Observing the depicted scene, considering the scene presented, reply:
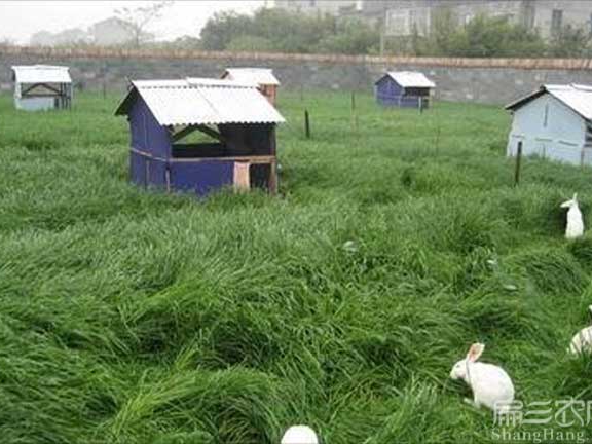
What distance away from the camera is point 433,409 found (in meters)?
3.78

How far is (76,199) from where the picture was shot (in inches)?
276

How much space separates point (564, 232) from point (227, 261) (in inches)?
154

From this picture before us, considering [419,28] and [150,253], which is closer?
[150,253]

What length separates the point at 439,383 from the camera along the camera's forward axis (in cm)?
429

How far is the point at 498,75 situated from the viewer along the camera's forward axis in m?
23.5

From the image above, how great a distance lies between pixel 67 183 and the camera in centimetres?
768

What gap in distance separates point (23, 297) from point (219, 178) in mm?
4151

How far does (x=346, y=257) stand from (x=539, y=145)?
266 inches

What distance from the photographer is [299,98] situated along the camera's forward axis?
23924 mm

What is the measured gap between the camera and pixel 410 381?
4.22 m

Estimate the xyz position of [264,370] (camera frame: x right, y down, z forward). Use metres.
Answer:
(-0.18, 0.83, 4.17)

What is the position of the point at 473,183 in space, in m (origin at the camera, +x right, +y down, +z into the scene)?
(2.11, -0.46, 8.85)

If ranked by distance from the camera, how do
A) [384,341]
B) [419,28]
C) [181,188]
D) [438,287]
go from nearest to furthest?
1. [384,341]
2. [438,287]
3. [181,188]
4. [419,28]

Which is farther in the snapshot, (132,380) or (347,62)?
(347,62)

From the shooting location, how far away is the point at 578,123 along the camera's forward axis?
1053 cm

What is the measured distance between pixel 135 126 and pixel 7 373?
230 inches

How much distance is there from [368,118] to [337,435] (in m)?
13.7

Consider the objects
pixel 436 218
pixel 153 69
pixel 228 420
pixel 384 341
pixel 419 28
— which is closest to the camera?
pixel 228 420

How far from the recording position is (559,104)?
1074 cm

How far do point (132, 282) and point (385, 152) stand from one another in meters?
6.91

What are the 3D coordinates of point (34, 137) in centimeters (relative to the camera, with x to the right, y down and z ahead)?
(-400, -130, 1133)
